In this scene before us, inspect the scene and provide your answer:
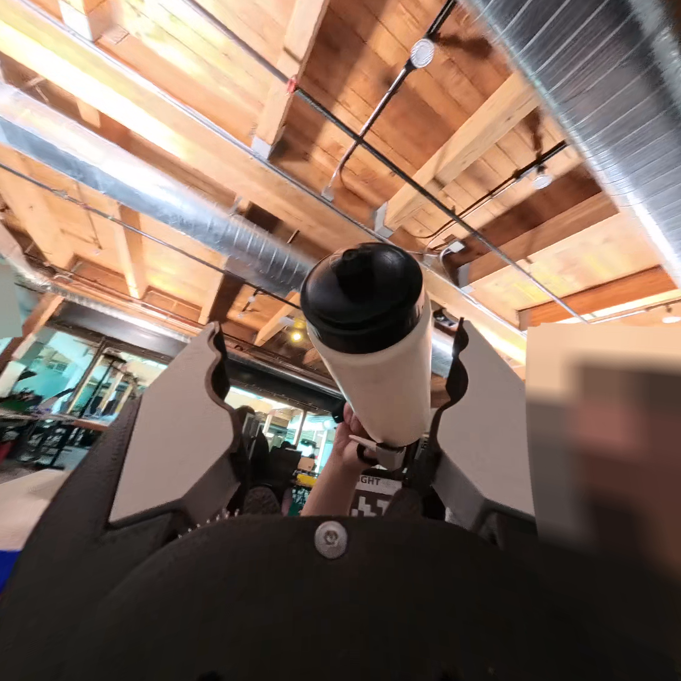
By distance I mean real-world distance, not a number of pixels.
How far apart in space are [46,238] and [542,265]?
6862 millimetres

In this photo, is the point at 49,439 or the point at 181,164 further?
the point at 49,439

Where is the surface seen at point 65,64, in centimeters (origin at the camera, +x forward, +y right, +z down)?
(180.9, -173.9, -174.6)

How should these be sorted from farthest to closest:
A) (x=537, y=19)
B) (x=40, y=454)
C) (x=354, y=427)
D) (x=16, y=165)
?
(x=40, y=454)
(x=16, y=165)
(x=537, y=19)
(x=354, y=427)

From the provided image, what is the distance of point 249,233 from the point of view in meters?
2.566

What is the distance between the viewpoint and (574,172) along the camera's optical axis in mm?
2231

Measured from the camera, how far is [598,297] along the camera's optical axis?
309.9cm

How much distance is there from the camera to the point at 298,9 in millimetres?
1551

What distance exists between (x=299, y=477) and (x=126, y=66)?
4.862 metres

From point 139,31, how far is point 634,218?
360.8cm

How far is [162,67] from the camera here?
213.4 cm

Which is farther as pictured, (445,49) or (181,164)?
(181,164)

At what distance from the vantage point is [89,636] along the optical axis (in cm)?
4.0

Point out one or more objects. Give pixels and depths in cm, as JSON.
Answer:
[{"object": "black cap", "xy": [361, 294], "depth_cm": 13.5}]

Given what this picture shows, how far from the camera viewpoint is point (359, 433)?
1.148ft

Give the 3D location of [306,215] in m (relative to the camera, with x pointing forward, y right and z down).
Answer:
(2.492, -0.295, -1.087)

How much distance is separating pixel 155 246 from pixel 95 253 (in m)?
1.376

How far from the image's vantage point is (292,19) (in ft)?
5.227
